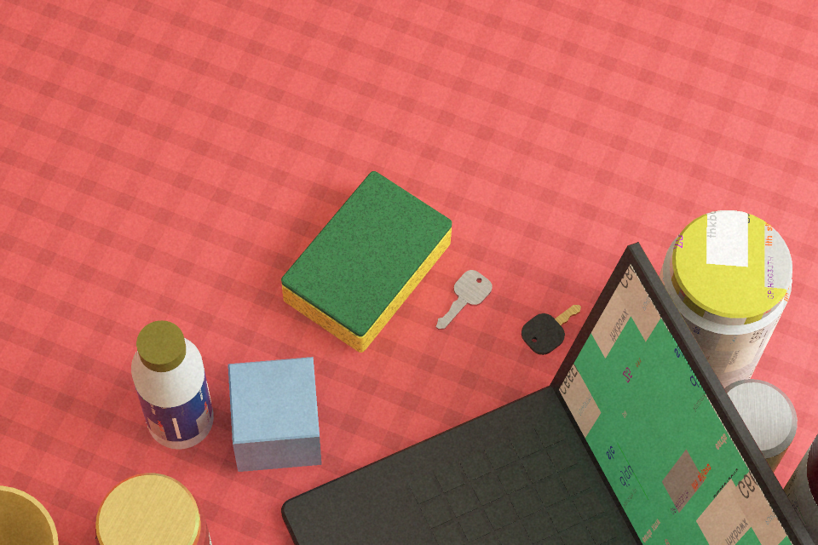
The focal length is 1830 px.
The block at 274,414 is approximately 56 millimeters in width.
The image puts the bottle at 171,386 at a depth of 1163 millimeters.
From the lens, the key at 466,295 is about 1304 millimeters away.
